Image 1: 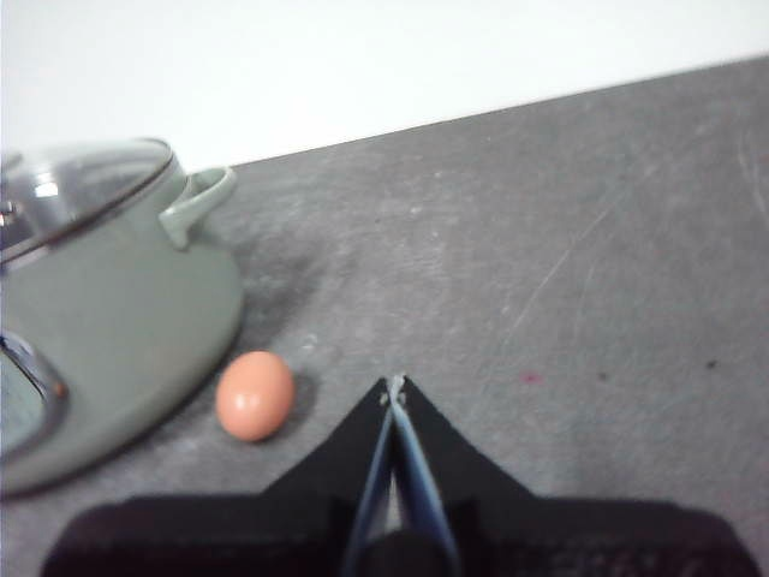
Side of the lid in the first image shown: left.
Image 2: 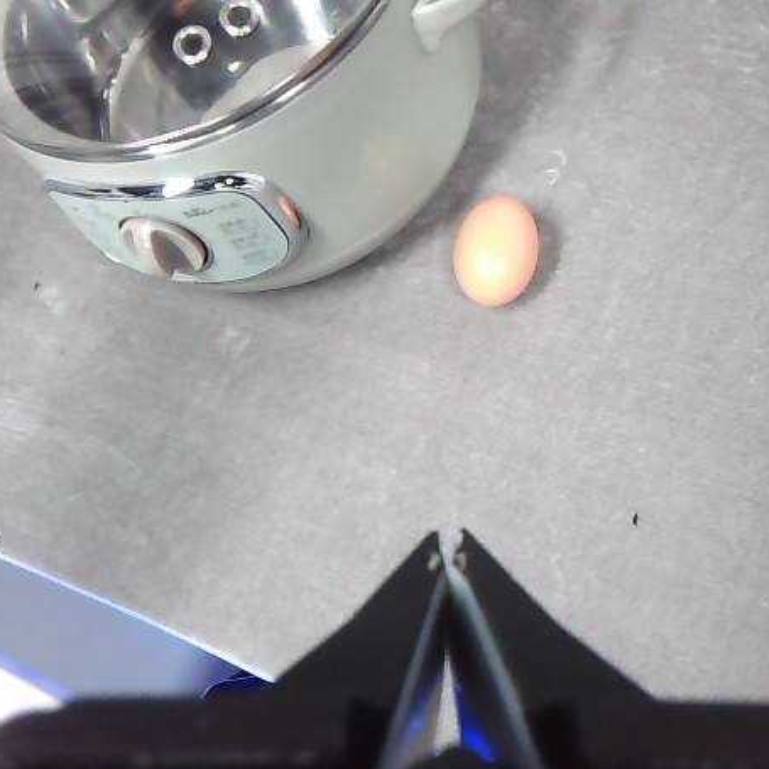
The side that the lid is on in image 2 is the left.
